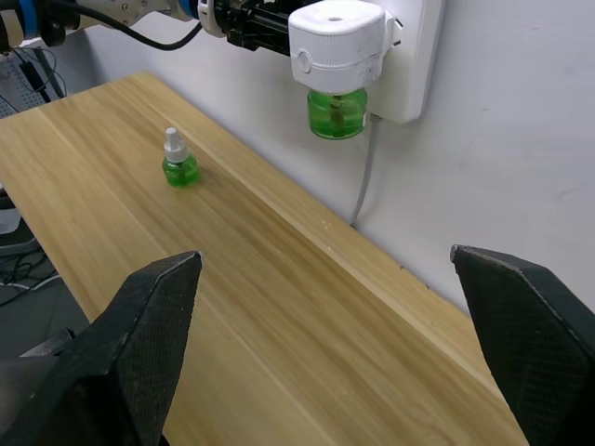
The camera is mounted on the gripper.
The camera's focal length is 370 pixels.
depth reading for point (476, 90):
0.272 meters
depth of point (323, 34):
0.221 meters
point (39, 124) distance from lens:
0.565 meters
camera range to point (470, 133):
0.294 meters
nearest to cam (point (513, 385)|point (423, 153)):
point (513, 385)
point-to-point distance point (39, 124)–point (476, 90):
0.621 meters
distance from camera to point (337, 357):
0.346 meters
